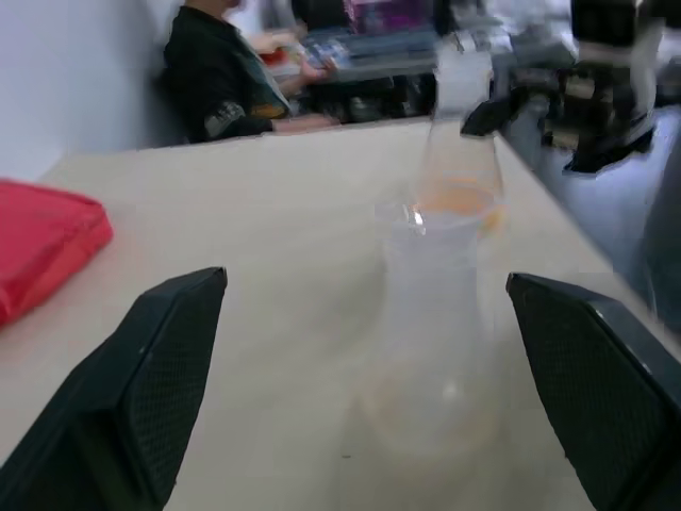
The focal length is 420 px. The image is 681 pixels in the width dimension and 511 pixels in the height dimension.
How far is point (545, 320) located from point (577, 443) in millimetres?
23

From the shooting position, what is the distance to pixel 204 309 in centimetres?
8.5

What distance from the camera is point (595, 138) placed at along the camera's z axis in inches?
11.07

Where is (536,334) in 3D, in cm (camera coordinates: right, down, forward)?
(4.2, 1.7, 8.9)

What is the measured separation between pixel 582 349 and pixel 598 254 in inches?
15.01

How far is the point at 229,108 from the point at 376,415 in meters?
0.872

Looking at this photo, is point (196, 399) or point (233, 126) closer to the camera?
point (196, 399)

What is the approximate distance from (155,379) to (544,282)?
7.7 cm

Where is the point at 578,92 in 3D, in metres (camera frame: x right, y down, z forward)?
(0.161, -0.112, 0.282)

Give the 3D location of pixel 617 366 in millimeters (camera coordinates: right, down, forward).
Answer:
(43, 17, 64)

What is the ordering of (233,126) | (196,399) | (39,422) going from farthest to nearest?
(233,126) → (196,399) → (39,422)

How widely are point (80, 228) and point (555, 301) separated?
527 millimetres

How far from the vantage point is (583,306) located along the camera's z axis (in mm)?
73

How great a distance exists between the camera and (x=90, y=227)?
49.7cm

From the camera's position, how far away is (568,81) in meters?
0.283

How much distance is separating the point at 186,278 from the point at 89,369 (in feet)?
0.101

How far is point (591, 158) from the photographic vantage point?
11.35 inches

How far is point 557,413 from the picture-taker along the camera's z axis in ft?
0.265

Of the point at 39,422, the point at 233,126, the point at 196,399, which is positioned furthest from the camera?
the point at 233,126

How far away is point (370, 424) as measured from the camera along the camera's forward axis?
0.269 m

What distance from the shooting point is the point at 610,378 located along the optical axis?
2.60 inches

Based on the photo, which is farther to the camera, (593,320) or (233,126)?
(233,126)
